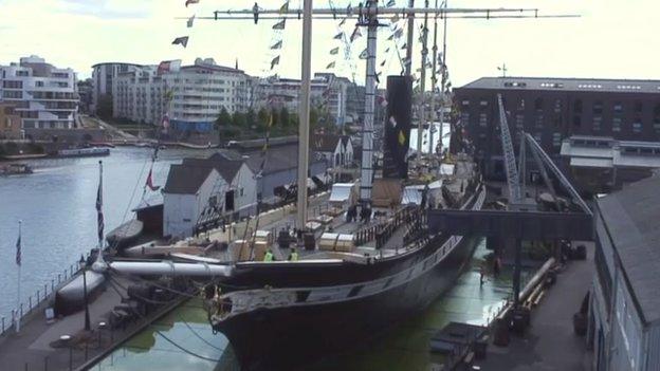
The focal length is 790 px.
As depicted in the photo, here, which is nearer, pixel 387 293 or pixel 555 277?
pixel 387 293

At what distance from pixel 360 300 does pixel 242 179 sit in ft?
67.2

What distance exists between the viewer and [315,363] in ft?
65.0

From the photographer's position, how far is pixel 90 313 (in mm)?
22969

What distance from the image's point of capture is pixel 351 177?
131 ft

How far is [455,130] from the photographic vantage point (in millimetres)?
63156

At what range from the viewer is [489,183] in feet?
199

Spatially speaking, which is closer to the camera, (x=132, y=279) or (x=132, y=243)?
(x=132, y=279)

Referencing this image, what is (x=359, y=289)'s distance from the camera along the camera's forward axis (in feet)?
64.0

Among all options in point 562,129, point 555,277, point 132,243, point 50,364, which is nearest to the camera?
point 50,364

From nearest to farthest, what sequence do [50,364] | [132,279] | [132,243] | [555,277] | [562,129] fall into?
[50,364] < [132,279] < [555,277] < [132,243] < [562,129]

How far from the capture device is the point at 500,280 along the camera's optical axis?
3127 cm

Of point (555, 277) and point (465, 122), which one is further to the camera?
point (465, 122)

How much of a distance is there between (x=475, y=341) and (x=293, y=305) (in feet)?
15.3

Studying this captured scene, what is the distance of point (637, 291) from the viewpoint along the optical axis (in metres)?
11.0

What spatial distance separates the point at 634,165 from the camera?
50.9 meters

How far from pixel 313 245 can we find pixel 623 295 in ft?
29.1

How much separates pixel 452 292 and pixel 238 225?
9.97 m

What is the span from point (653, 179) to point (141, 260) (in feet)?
51.7

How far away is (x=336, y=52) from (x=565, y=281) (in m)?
11.5

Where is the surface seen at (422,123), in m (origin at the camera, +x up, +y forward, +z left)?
(3.36, 42.69, -4.98)

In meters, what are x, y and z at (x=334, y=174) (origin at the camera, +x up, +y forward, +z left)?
(0.54, 40.25, -0.24)

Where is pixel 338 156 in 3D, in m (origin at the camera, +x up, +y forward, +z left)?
(2.21, 61.44, -0.70)
